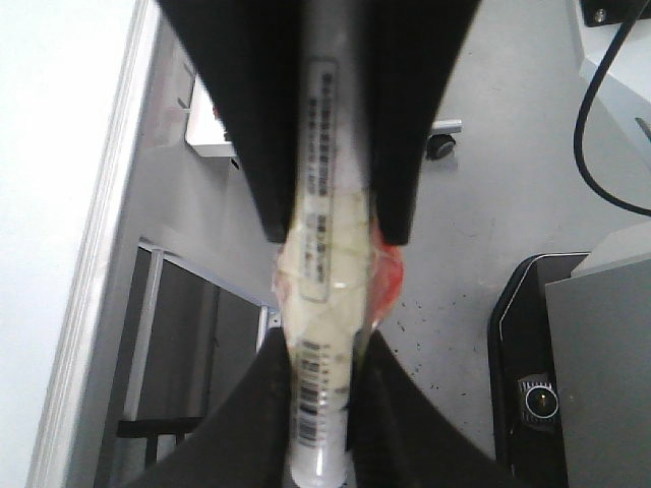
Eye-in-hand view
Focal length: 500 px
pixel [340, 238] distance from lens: 87 mm.
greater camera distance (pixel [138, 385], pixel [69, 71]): Pixel [138, 385].
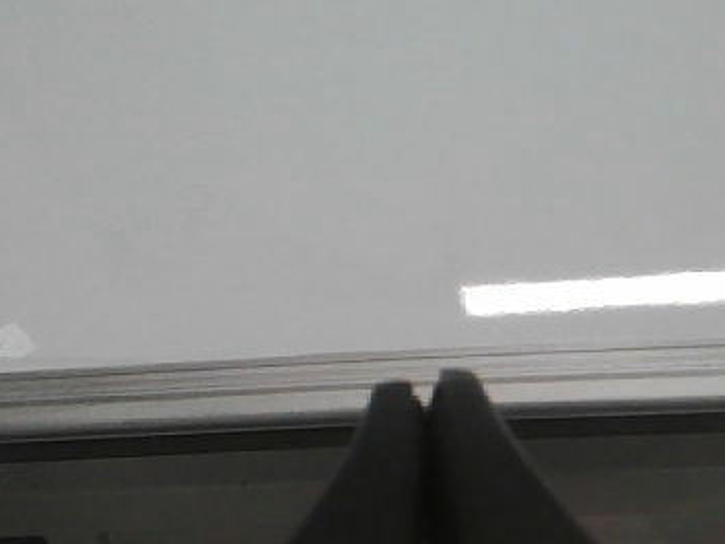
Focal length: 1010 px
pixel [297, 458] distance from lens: 327 mm.
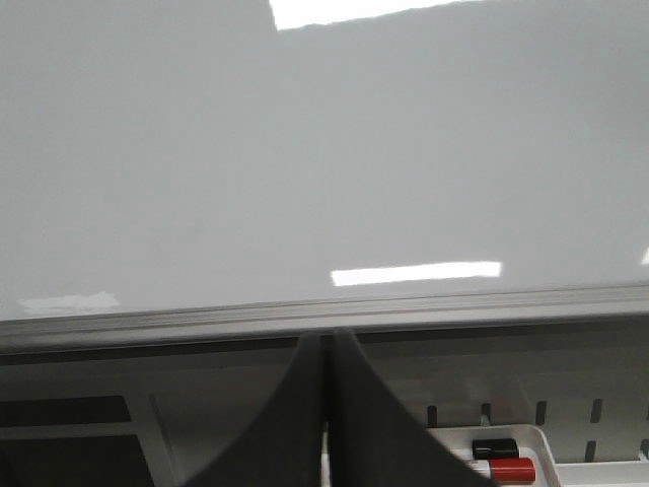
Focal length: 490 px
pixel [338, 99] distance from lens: 315 mm.
